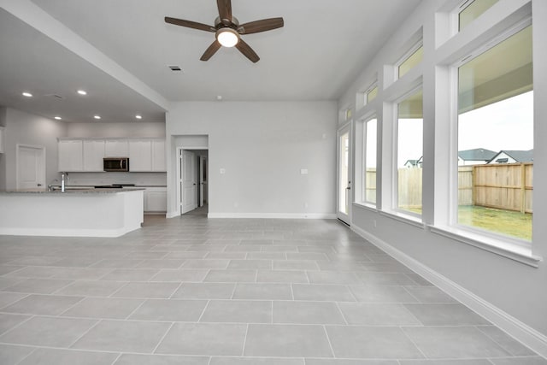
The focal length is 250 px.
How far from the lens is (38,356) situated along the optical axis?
1.49 meters

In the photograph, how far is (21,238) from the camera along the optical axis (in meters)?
4.32

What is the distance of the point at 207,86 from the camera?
217 inches

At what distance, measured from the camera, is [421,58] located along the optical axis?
318 cm

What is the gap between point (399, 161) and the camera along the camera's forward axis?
145 inches

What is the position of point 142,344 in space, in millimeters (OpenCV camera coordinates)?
(-858, 1056, 1611)

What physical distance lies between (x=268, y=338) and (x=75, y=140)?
8.71m

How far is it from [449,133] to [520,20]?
102cm

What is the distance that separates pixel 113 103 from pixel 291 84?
4268mm

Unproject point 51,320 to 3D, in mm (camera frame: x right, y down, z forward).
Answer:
(-1691, 1049, 1879)

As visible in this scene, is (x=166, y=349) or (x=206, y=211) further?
(x=206, y=211)

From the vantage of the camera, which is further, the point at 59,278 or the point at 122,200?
the point at 122,200

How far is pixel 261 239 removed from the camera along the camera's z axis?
4289 millimetres

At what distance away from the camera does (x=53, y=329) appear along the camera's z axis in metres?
1.76

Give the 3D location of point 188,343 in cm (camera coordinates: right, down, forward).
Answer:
(-56, 106, 162)

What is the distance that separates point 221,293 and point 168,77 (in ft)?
14.7

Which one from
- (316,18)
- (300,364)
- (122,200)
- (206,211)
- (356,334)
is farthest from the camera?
(206,211)

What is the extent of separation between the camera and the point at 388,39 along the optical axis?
12.0 ft

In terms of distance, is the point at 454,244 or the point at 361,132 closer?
the point at 454,244

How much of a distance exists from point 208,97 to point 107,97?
2196 mm

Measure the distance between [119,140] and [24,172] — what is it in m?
2.39

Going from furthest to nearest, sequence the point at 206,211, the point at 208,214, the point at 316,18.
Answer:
1. the point at 206,211
2. the point at 208,214
3. the point at 316,18

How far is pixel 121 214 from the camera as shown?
4.68 m
